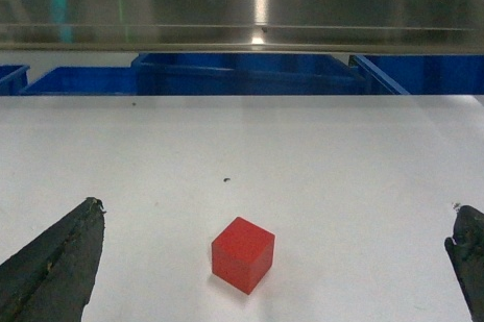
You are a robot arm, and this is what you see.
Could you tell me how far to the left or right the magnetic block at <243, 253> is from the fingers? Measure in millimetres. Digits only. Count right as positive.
-10

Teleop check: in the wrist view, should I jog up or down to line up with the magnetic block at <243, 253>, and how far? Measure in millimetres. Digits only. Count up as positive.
-163

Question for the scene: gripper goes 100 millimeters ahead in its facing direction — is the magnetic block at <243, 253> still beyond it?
yep

